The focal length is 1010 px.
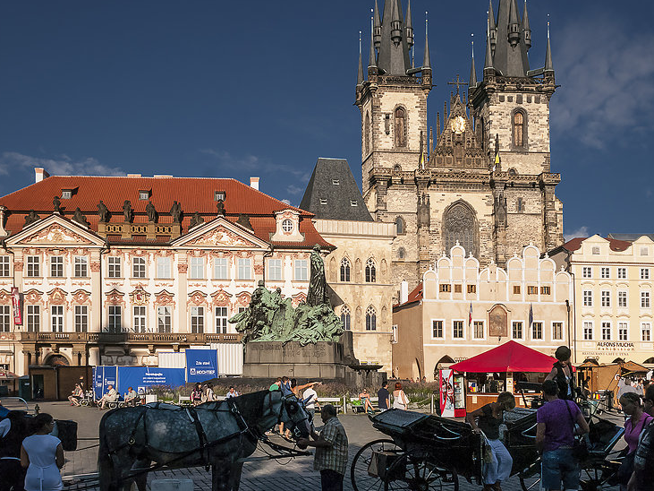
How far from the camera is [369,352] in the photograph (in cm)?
7215

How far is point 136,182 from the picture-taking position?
6734cm

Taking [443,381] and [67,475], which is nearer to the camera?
[67,475]

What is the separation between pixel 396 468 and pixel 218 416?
217cm

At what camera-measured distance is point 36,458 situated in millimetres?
10281

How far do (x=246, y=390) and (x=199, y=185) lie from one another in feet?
118

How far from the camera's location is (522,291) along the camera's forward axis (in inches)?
2764

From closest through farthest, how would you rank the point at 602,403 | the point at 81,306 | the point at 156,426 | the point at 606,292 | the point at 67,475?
1. the point at 156,426
2. the point at 67,475
3. the point at 602,403
4. the point at 81,306
5. the point at 606,292

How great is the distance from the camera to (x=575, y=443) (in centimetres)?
1101

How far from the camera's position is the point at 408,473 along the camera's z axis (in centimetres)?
1192

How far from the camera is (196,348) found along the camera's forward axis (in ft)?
119

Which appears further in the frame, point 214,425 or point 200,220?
point 200,220

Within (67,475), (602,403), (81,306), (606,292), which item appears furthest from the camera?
(606,292)

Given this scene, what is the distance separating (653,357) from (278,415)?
6495 centimetres

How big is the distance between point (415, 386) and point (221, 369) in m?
14.7

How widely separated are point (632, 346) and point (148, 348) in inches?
1369

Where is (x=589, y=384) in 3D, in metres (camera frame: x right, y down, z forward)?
(13.93, 7.40, 52.93)

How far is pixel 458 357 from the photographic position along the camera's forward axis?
6767cm

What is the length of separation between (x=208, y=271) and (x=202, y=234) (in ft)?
7.68

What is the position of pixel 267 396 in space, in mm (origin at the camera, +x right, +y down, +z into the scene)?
(-677, 1735, 11637)

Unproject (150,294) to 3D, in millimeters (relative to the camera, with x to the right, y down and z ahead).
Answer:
(-10775, 2985, 62234)

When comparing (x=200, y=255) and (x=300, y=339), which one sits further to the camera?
(x=200, y=255)

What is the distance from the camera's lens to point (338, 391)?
3408 cm
